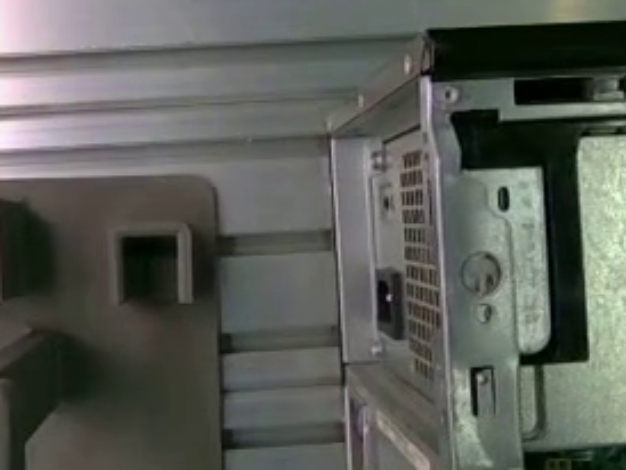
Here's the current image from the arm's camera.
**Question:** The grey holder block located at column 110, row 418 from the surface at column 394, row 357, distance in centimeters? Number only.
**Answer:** 11.7

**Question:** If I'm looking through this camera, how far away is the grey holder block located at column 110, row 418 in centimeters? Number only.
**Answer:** 36.3

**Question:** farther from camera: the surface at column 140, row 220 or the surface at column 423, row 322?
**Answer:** surface at column 140, row 220

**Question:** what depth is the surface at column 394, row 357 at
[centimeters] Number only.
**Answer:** 33.8

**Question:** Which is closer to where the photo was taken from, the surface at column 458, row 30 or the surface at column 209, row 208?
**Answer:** surface at column 458, row 30

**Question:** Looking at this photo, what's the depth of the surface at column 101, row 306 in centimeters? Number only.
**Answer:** 36.2

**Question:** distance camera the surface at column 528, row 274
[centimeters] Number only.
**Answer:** 21.4

